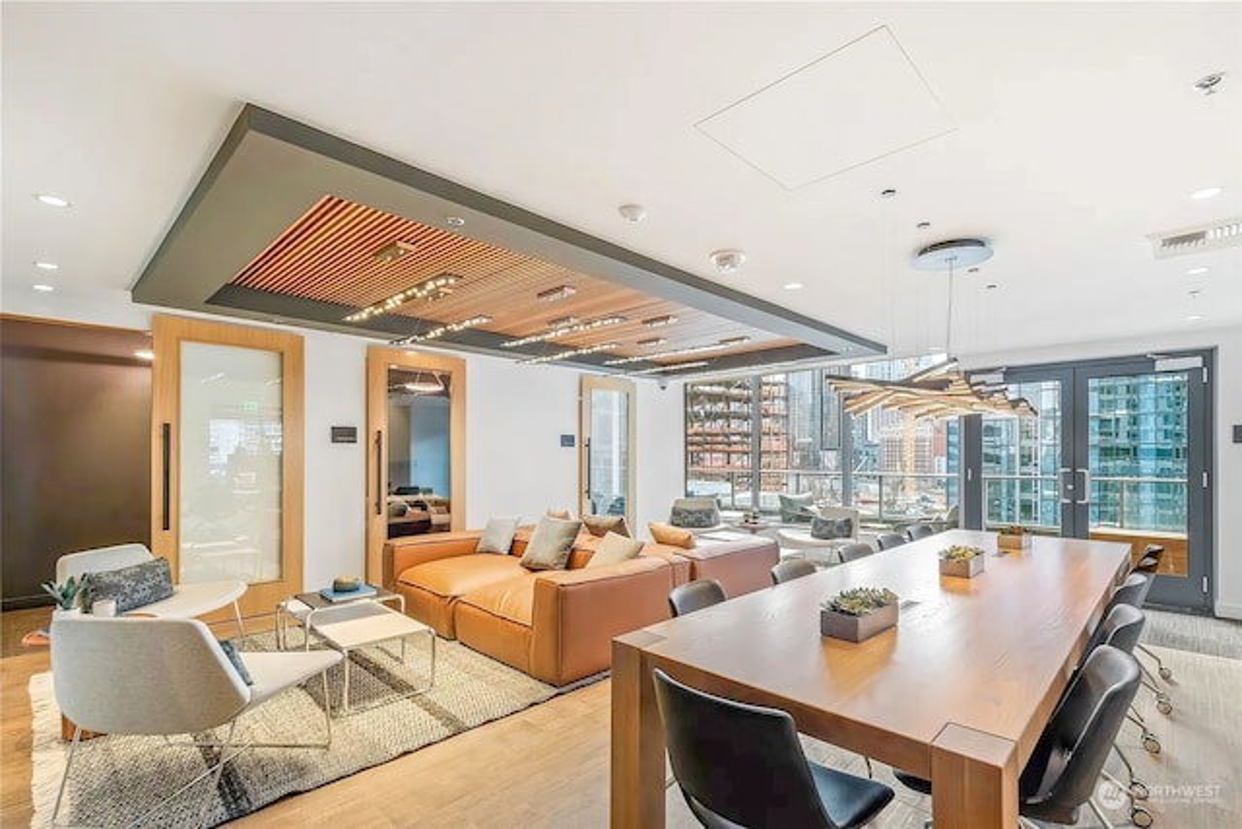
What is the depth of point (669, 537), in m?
4.820
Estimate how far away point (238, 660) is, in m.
2.484
